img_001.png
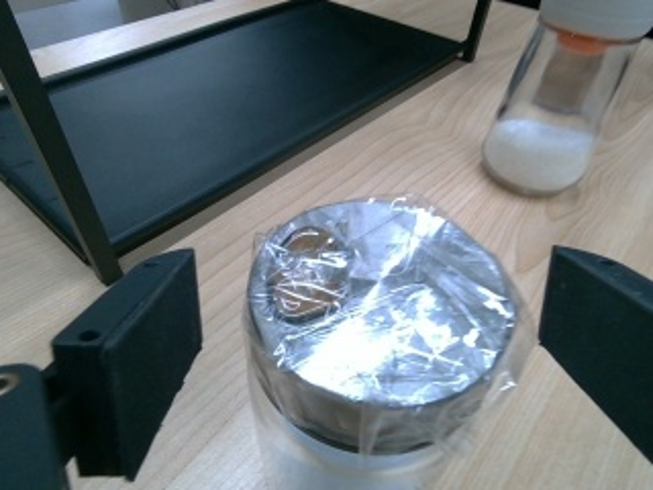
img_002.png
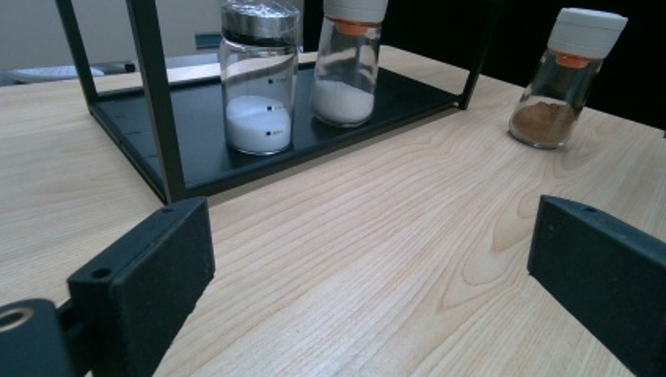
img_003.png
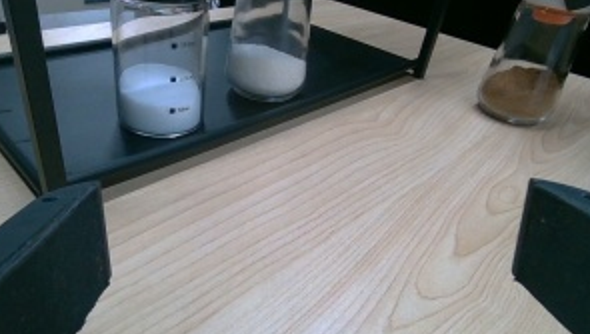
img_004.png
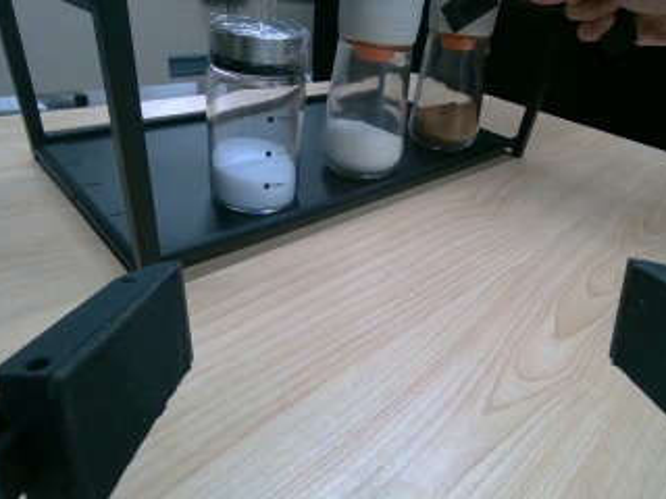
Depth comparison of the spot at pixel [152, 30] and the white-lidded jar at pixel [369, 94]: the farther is the spot at pixel [152, 30].
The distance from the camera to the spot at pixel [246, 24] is 297 mm.
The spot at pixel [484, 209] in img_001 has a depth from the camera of 367 mm.
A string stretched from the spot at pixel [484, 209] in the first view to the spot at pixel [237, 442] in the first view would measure 261 mm.
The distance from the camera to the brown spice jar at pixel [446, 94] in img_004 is 466 mm.
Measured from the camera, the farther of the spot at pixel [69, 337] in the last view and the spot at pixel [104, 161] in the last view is the spot at pixel [104, 161] in the last view.
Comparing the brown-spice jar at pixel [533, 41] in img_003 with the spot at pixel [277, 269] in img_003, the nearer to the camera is the spot at pixel [277, 269] in img_003.
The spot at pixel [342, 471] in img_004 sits 196 mm from the camera.
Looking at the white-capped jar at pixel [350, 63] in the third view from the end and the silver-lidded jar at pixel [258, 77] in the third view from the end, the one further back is the white-capped jar.
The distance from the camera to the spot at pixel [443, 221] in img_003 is 322 mm.
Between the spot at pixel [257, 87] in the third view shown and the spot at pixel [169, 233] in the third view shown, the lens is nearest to the spot at pixel [169, 233] in the third view shown.
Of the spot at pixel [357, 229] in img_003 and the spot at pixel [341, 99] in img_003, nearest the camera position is the spot at pixel [357, 229] in img_003.
